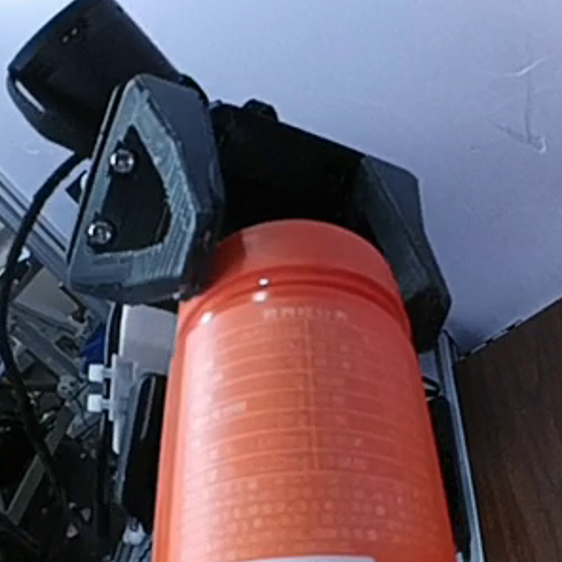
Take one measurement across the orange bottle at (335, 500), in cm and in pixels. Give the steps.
Actual size ≈ 4.4 cm
Edges: (158, 500), (443, 500)
Size in the image = 443 − 158 = 285 px
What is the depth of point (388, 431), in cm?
9.6
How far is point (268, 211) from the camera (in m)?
0.202
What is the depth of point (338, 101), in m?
0.630
